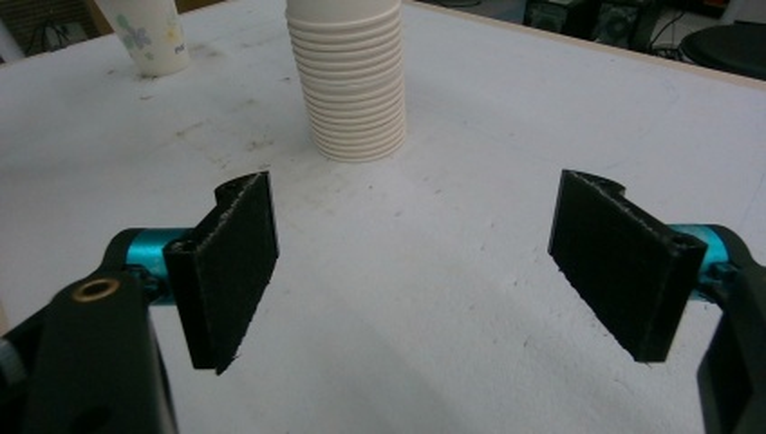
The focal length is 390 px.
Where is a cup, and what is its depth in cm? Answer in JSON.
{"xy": [145, 22], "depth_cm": 37.9}
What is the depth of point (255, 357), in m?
0.180
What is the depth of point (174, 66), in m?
0.416
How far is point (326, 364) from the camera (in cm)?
17.6
